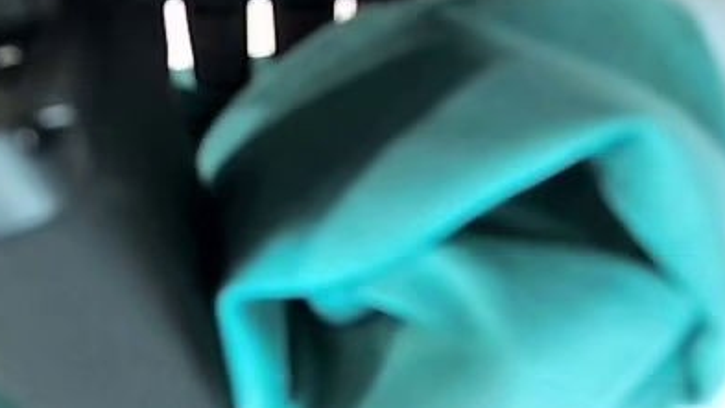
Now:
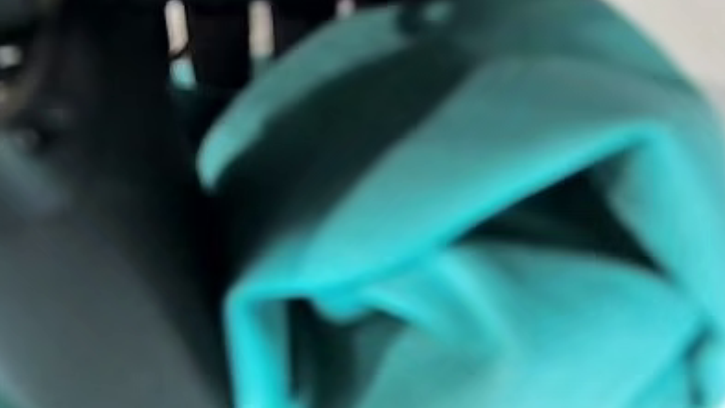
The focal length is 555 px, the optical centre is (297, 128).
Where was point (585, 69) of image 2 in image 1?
moved
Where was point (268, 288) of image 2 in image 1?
moved
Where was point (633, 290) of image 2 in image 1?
moved
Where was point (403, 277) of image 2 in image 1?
moved
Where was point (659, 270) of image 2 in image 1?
moved
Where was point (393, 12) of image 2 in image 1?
moved
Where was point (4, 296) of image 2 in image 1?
moved
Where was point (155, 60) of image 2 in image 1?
on the gripper
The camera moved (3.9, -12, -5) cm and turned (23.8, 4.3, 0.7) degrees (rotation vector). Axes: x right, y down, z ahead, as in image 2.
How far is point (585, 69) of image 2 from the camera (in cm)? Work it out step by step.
Same point in image 1: it moved, so can't triangulate
Depth ≈ 7.9 cm
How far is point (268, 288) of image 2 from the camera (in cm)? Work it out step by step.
Same point in image 1: it moved, so can't triangulate
Depth ≈ 7.3 cm
